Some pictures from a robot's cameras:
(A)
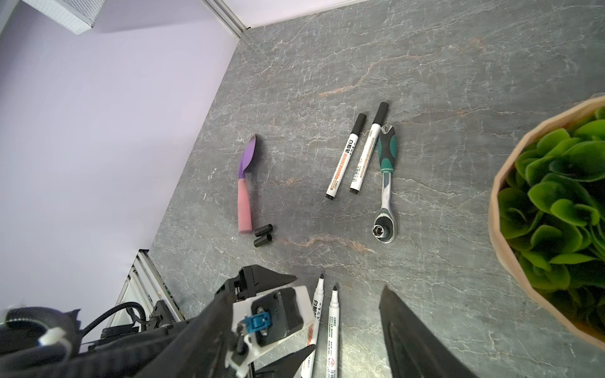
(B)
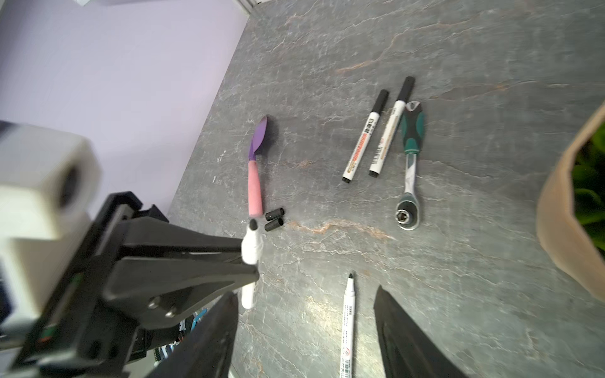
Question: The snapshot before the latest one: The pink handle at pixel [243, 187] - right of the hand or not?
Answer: No.

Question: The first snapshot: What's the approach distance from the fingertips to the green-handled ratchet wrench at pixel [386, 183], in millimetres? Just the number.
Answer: 195

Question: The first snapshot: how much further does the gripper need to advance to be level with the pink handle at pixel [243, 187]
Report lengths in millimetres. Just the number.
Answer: 312

